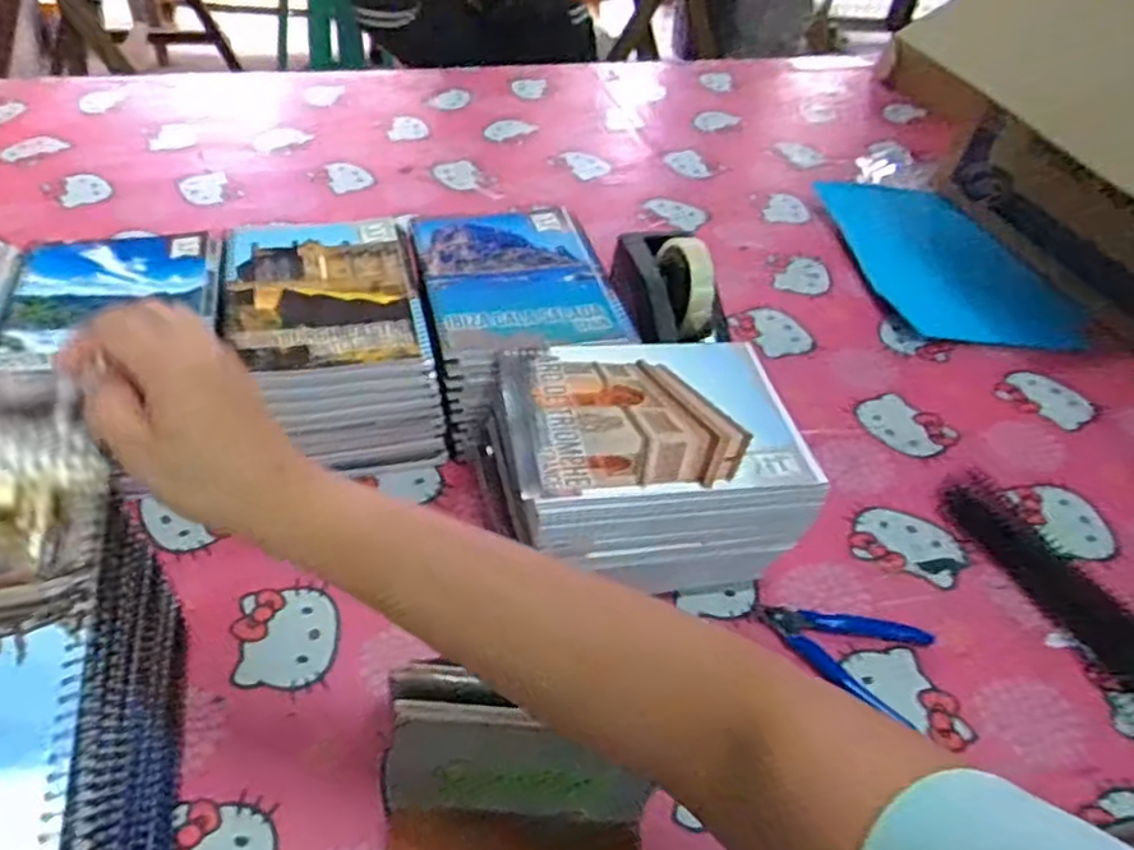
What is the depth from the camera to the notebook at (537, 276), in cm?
68.9
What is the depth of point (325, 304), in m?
0.658
